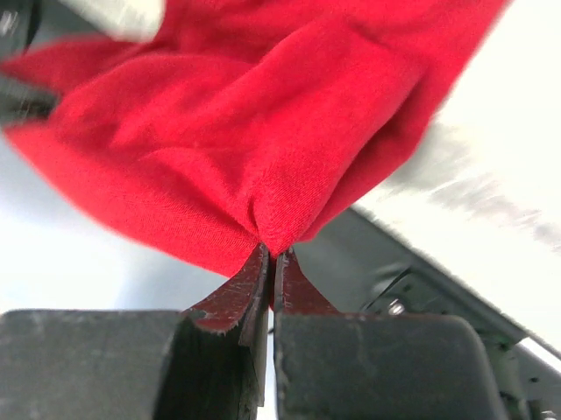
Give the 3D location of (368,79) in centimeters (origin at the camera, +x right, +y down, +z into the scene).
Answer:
(4.7, -7.4, 19.8)

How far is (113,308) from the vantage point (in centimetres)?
40.6

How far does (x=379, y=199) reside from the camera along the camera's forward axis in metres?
0.291

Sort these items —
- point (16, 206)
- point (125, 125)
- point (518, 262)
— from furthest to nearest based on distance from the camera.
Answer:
point (16, 206) > point (518, 262) > point (125, 125)

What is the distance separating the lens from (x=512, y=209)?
263 mm

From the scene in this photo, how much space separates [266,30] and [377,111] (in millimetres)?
116

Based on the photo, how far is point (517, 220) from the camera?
265 mm

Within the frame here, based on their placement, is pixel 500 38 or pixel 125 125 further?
pixel 500 38

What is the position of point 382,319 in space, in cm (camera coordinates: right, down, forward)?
(0.9, 1.1, 3.3)

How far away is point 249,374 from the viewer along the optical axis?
0.063 metres

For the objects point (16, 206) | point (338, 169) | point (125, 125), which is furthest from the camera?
point (16, 206)

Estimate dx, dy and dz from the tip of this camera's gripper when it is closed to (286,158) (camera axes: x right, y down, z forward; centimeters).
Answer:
(0.5, -4.0, 0.5)

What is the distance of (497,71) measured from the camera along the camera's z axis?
0.231 m

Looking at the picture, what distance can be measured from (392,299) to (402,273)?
0.029 m

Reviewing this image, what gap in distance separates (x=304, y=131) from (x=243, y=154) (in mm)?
33

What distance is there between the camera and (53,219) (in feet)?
1.315

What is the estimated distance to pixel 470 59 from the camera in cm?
23.2

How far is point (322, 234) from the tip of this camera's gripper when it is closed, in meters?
0.174

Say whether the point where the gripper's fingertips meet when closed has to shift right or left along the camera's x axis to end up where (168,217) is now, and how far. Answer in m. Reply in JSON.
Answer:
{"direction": "left", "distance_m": 0.045}

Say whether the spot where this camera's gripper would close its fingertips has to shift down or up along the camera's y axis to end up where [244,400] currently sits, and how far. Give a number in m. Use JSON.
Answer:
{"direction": "down", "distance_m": 0.021}

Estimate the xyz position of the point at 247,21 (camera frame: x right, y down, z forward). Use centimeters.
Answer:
(-2.9, -13.7, 25.0)

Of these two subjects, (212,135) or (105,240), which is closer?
(212,135)

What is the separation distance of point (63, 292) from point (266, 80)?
0.372m

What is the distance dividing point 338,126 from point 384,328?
0.497ft

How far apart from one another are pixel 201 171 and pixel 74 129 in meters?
0.078

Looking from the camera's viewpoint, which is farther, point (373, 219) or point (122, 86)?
point (373, 219)

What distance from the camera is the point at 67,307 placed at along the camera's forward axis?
0.404m
